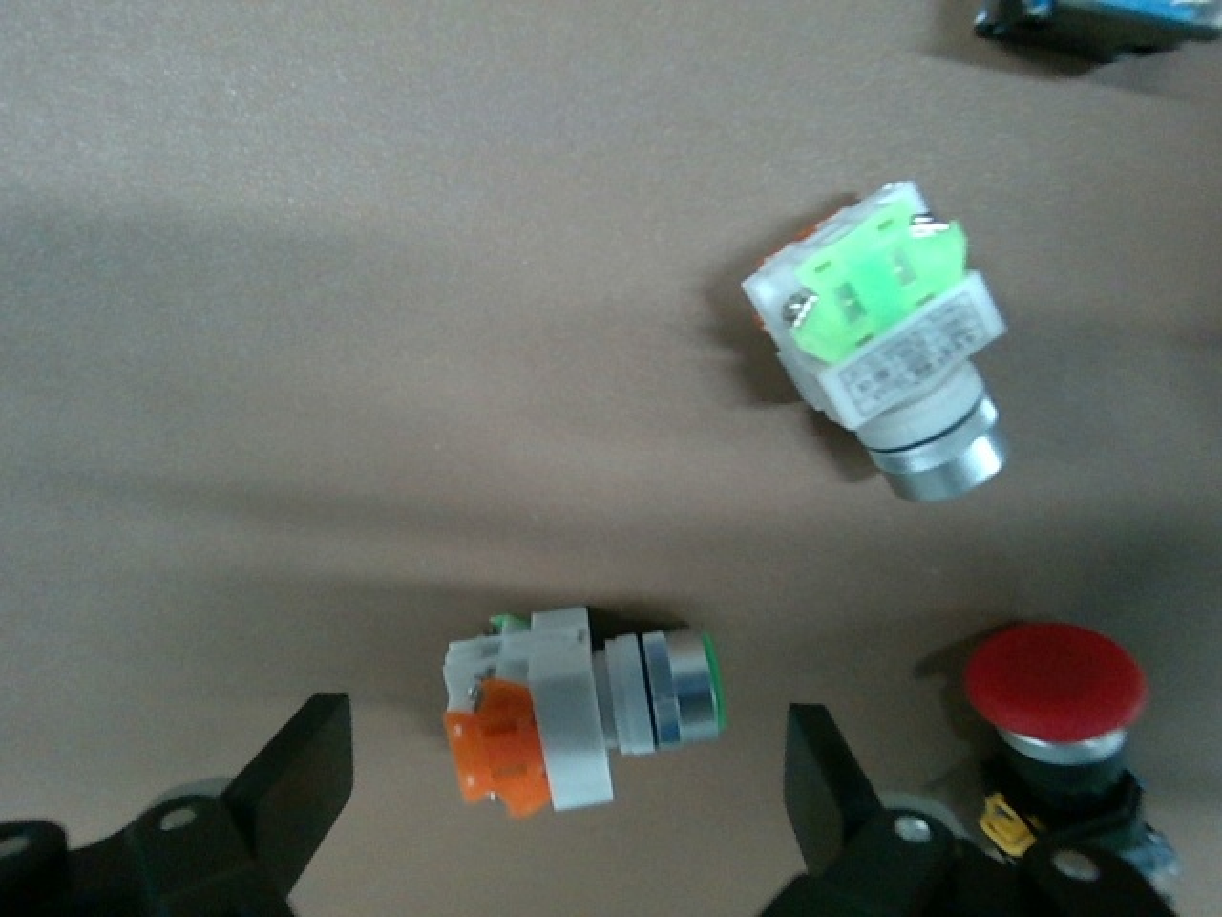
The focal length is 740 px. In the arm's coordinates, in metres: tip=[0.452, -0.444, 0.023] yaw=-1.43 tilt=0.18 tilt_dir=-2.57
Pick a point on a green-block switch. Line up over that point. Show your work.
Green-block switch: at (881, 346)
Going straight down, the gripper lands at: (570, 746)
Gap right in the picture ~ 0.061 m
Gap up in the picture ~ 0.088 m
Picture right, in the arm's axes = (cos(yaw), sin(yaw)) = (cos(-1.43), sin(-1.43)) = (0.140, -0.990)
Picture up, in the arm's axes = (-sin(yaw), cos(yaw)) = (0.990, 0.140)
Move = gap right * picture right + gap up * picture up = 0.061 * (0.140, -0.990) + 0.088 * (0.990, 0.140) = (0.096, -0.048) m
Goal = tip + move = (0.452, -0.444) + (0.096, -0.048) = (0.548, -0.492) m
Length of the move = sqrt(0.096**2 + (-0.048)**2) = 0.107 m
Lined up before moving (within 0.02 m)? 0.107 >= 0.02, so no
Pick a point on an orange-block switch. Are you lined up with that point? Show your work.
Orange-block switch: at (566, 709)
Going straight down, the gripper lands at: (570, 746)
Gap right in the picture ~ 0.000 m
Gap up in the picture ~ 0.011 m
Picture right, in the arm's axes = (cos(yaw), sin(yaw)) = (cos(-1.43), sin(-1.43)) = (0.140, -0.990)
Picture up, in the arm's axes = (-sin(yaw), cos(yaw)) = (0.990, 0.140)
Move = gap right * picture right + gap up * picture up = 0.000 * (0.140, -0.990) + 0.011 * (0.990, 0.140) = (0.011, 0.002) m
Goal = tip + move = (0.452, -0.444) + (0.011, 0.002) = (0.463, -0.442) m
Length of the move = sqrt(0.011**2 + 0.002**2) = 0.011 m
Lined up (within 0.02 m)? 0.011 < 0.02, so yes
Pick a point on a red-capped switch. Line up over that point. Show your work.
Red-capped switch: at (1054, 698)
Going straight down, the gripper lands at: (570, 746)
Gap right in the picture ~ 0.114 m
Gap up in the picture ~ 0.004 m
Picture right, in the arm's axes = (cos(yaw), sin(yaw)) = (cos(-1.43), sin(-1.43)) = (0.140, -0.990)
Picture up, in the arm's axes = (-sin(yaw), cos(yaw)) = (0.990, 0.140)
Move = gap right * picture right + gap up * picture up = 0.114 * (0.140, -0.990) + 0.004 * (0.990, 0.140) = (0.020, -0.112) m
Goal = tip + move = (0.452, -0.444) + (0.020, -0.112) = (0.472, -0.556) m
Length of the move = sqrt(0.020**2 + (-0.112)**2) = 0.114 m
Lined up before moving (within 0.02 m)? 0.114 >= 0.02, so no
